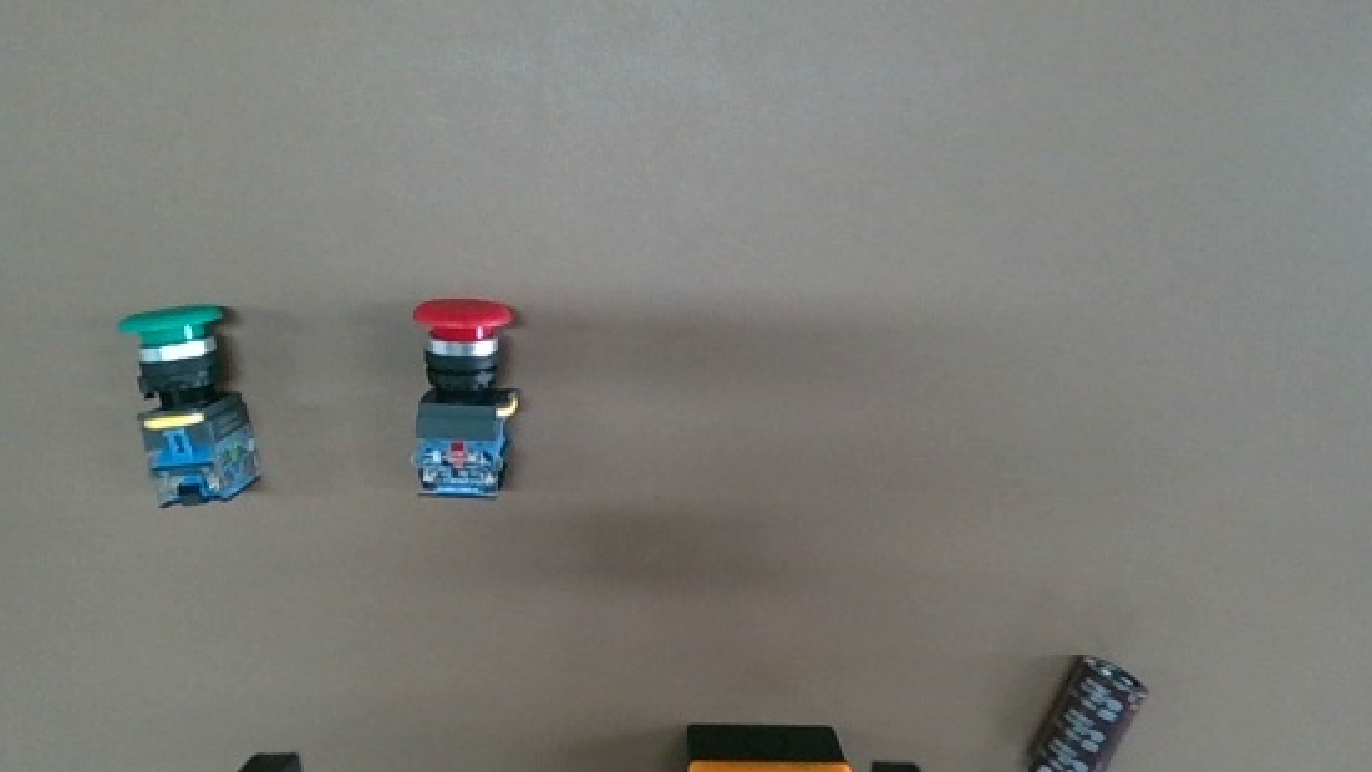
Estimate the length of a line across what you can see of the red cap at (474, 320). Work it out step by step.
True size ≈ 3.7 cm
Edges: (417, 320), (511, 320)
Apparent size = 511 − 417 = 94 px
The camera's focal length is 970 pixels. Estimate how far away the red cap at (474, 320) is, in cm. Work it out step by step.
Depth = focal length × true size ÷ apparent size = 970 × 3.7 ÷ 94 = 38.2 cm
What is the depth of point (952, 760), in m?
0.462
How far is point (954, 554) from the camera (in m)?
0.435
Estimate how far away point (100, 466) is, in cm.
42.0
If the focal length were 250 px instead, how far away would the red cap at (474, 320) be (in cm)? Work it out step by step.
Depth = focal length × true size ÷ apparent size = 250 × 3.7 ÷ 94 = 9.8 cm
